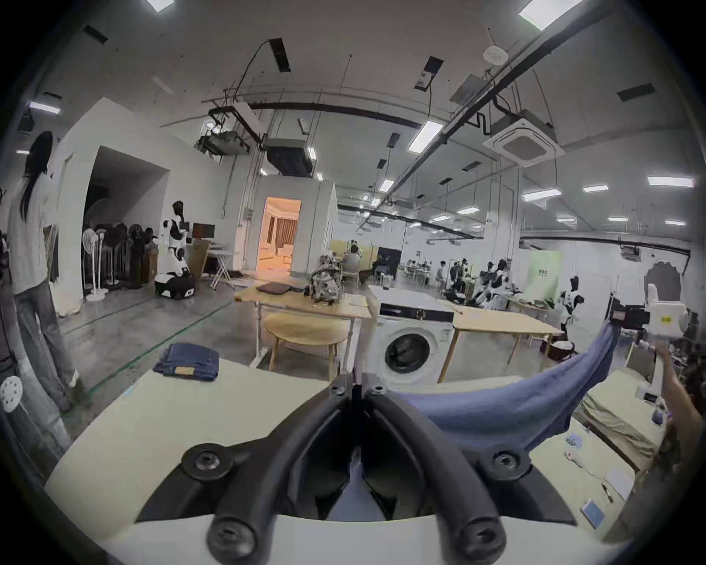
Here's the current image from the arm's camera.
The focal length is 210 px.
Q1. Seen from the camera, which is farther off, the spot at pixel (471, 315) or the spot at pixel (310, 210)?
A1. The spot at pixel (310, 210)

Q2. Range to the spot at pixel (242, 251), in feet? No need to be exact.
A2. 18 ft

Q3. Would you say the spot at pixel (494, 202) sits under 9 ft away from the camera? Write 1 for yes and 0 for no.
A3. 0

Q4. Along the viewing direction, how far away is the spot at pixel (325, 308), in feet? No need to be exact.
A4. 5 ft

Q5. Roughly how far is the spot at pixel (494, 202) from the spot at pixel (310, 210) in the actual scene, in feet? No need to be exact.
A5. 20 ft

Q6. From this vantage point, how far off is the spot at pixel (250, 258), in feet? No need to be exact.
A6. 19 ft

